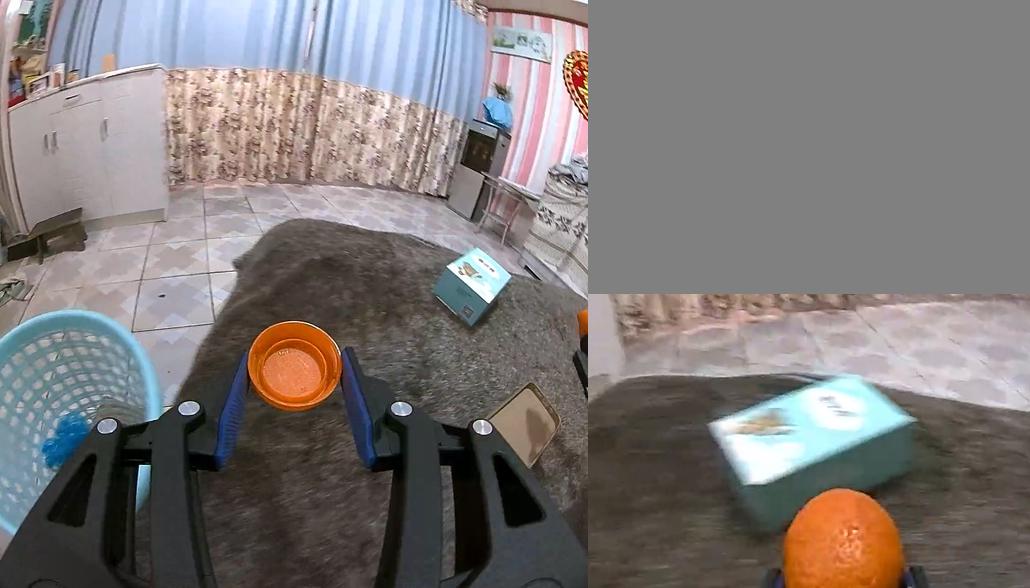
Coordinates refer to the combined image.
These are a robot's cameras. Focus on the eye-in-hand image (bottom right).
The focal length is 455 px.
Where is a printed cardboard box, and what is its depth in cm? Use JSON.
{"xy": [814, 445], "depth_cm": 27.0}
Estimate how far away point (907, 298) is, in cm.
234.8
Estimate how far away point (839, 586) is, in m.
0.104
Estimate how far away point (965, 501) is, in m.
0.289
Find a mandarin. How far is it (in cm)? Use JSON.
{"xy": [845, 576], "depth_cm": 10.5}
